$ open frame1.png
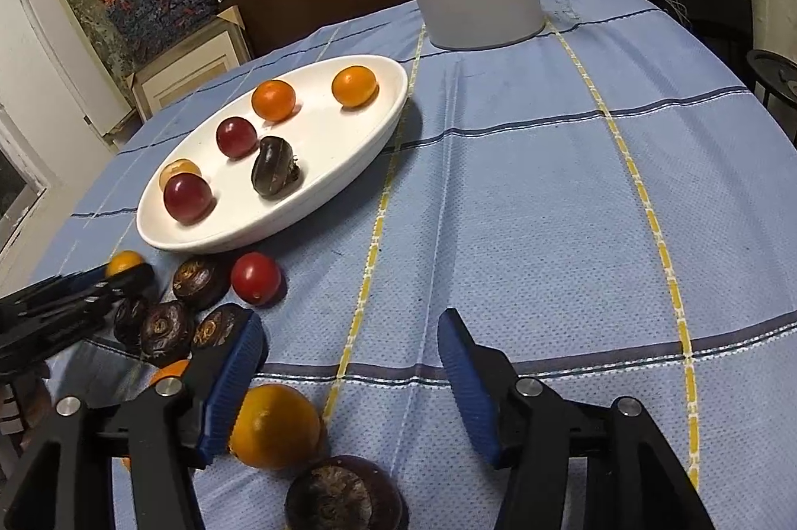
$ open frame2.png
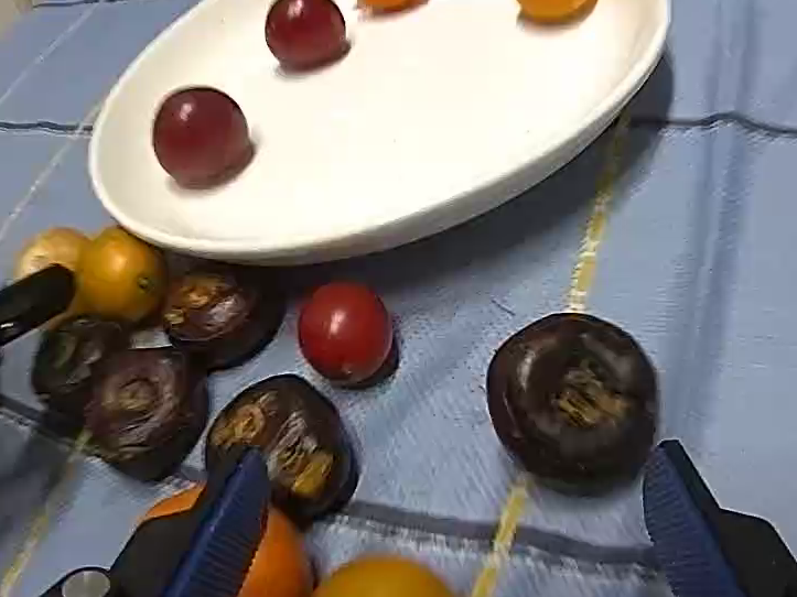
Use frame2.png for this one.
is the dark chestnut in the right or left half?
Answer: Right.
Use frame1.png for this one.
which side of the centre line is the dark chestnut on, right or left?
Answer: Left.
